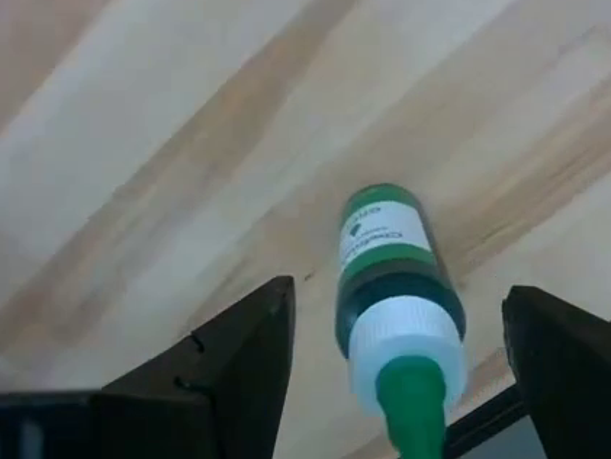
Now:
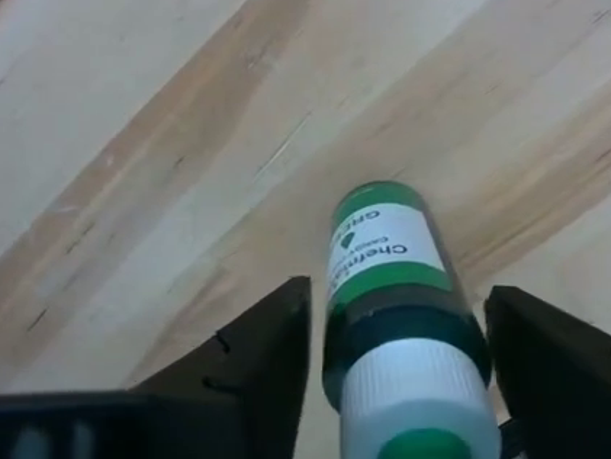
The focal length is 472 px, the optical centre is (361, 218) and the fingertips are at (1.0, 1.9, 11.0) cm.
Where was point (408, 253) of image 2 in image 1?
[403, 238]
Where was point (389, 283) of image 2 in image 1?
[387, 259]
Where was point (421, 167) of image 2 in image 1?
[417, 172]
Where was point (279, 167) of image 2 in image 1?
[296, 173]
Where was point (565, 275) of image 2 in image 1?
[541, 265]
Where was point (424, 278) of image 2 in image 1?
[416, 255]
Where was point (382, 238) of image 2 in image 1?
[382, 227]
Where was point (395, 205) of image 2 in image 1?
[394, 203]
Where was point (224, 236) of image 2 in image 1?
[249, 228]
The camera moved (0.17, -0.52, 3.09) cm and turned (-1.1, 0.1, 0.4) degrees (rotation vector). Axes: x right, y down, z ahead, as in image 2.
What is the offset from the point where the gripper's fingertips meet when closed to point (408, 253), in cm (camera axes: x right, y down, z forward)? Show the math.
Match in image 1: (403, 238)
Lens distortion: small
With the camera's turn undone = (403, 238) rotated by (1.1, -0.1, -0.4) degrees = (402, 229)
Disparity in y = 229 − 253 = -24 px
Pixels from centre = 229 − 218 = 11 px
Depth = (focal length × move down − pixels from centre × move ahead) ÷ disparity = (472 × (-0.52) − 11 × 3.09) ÷ (-24) = (-245.44 − 33.99) ÷ (-24) = -279.43 ÷ (-24) = 11.6 cm
Right of the camera = (x − centre x) × depth ÷ focal length = (408 − 361) × 11.6 ÷ 472 = 1.2 cm
Down from the camera = (y − centre y) × depth ÷ focal length = (253 − 218) × 11.6 ÷ 472 = 0.9 cm
Offset = (right, down, depth) − fingertips = (1.2, 0.9, 11.6) − (1.0, 1.9, 11.0) = (0.2, -1.0, 0.6) cm
Would closing now pinch that exact spot? maybe
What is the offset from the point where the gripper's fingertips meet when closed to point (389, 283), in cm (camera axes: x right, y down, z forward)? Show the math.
Match in image 1: (387, 259)
Lens distortion: small
With the camera's turn undone = (387, 259) rotated by (1.1, -0.1, -0.4) degrees = (386, 250)
Disparity in y = 250 − 283 = -33 px
Pixels from centre = 250 − 218 = 32 px
Depth = (focal length × move down − pixels from centre × move ahead) ÷ disparity = (472 × (-0.52) − 32 × 3.09) ÷ (-33) = (-245.44 − 98.88) ÷ (-33) = -344.32 ÷ (-33) = 10.4 cm
Right of the camera = (x − centre x) × depth ÷ focal length = (389 − 361) × 10.4 ÷ 472 = 0.6 cm
Down from the camera = (y − centre y) × depth ÷ focal length = (283 − 218) × 10.4 ÷ 472 = 1.4 cm
Offset = (right, down, depth) − fingertips = (0.6, 1.4, 10.4) − (1.0, 1.9, 11.0) = (-0.4, -0.5, -0.6) cm
Would closing now pinch that exact spot? yes
